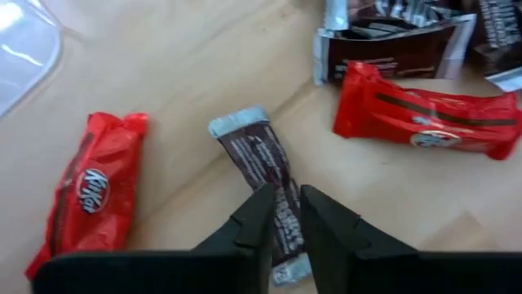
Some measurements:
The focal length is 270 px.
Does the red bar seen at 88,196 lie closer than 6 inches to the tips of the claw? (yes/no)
Yes.
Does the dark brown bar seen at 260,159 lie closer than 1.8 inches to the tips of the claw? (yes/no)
Yes.
